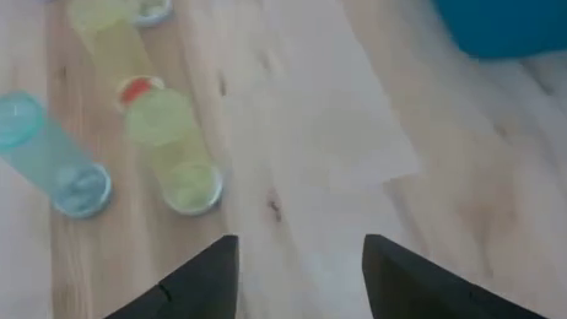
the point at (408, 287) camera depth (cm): 8
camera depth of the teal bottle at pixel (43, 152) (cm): 14
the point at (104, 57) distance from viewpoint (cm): 17
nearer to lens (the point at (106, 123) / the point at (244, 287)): point at (244, 287)
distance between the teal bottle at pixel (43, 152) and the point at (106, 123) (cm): 7
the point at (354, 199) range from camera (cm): 18
